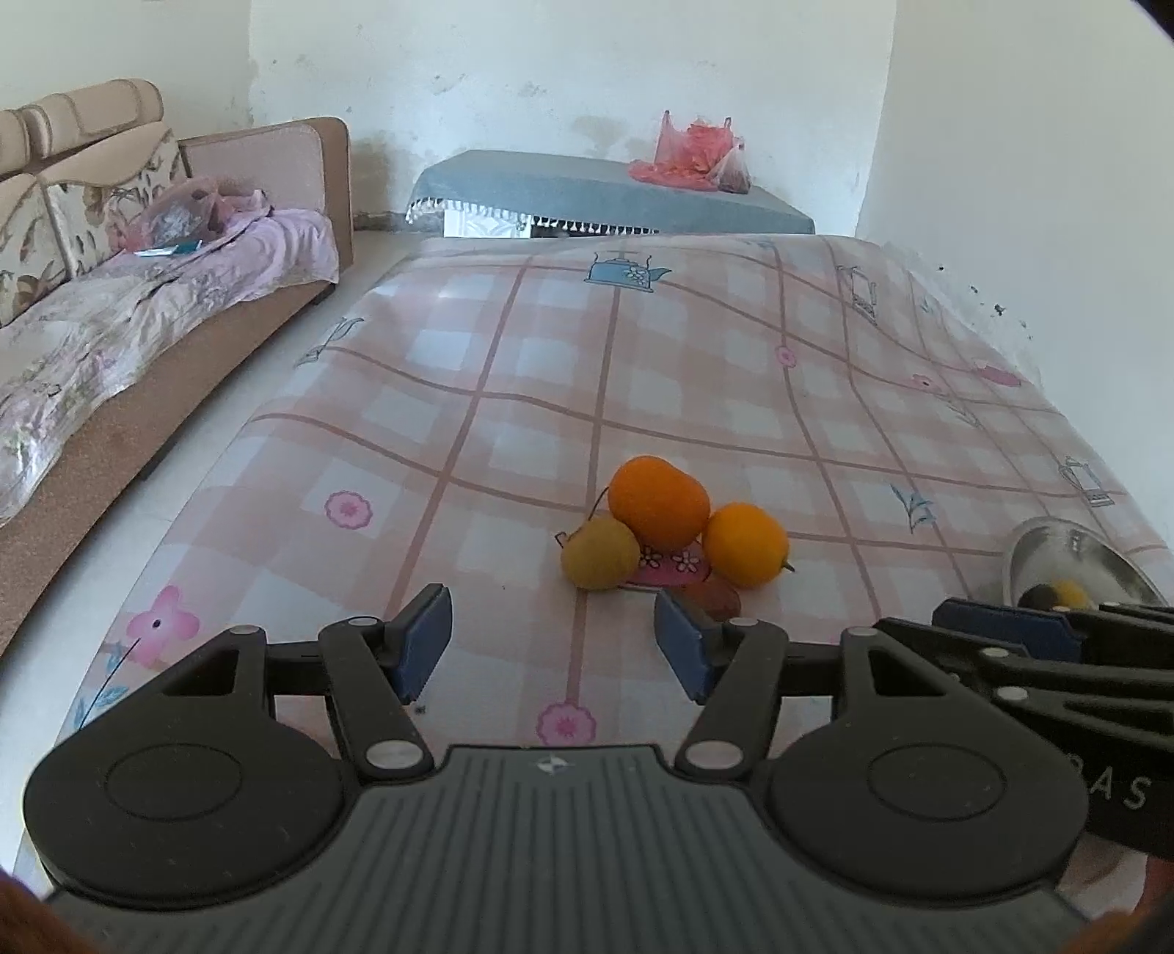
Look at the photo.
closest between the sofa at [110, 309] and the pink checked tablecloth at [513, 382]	the pink checked tablecloth
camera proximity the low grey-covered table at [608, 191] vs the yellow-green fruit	the yellow-green fruit
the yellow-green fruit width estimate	0.03 meters
